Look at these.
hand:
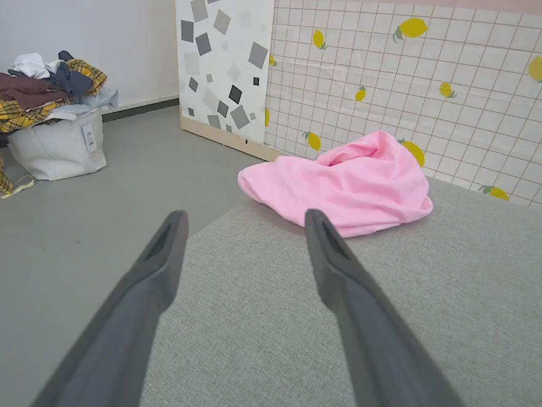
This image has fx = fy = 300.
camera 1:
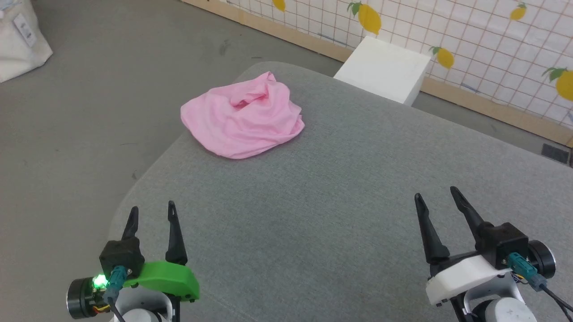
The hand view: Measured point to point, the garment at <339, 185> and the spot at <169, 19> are 1799 millimetres apart.
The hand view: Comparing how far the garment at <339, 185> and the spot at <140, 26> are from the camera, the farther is the spot at <140, 26>.
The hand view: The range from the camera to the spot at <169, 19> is 1664 millimetres.
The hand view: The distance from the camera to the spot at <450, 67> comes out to 859 millimetres.
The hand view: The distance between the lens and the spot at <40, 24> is 1185 millimetres.
